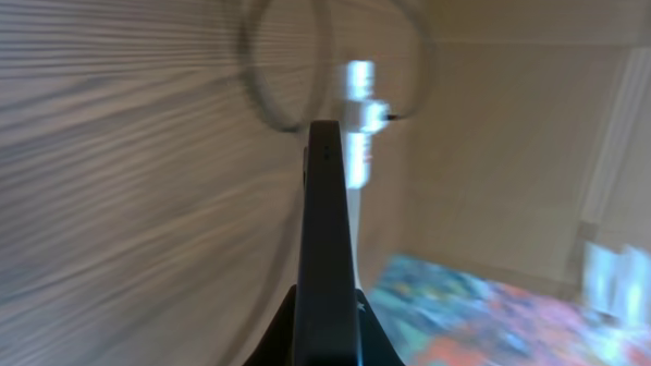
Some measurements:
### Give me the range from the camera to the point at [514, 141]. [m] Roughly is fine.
0.81 meters

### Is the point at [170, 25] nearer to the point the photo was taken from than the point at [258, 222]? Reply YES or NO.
YES

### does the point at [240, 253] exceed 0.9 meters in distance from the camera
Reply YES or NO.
NO

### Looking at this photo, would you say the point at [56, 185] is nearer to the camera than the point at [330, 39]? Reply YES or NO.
YES

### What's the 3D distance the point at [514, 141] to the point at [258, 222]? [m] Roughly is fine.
0.66 meters

